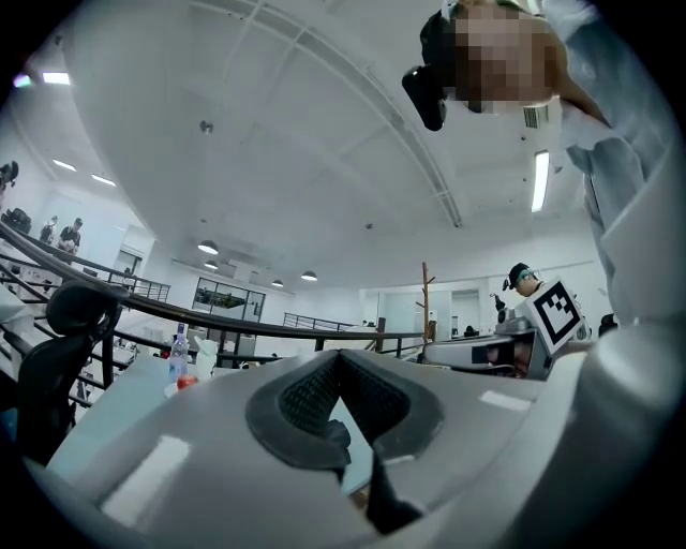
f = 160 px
point <329, 236> vs point <221, 143> farther	point <329, 236>
point <250, 233> to point <329, 236> dist	239 cm
point <384, 221> camera distance	369 cm
distance camera to point <317, 223>	401 cm
camera depth of point <250, 233>	439 cm
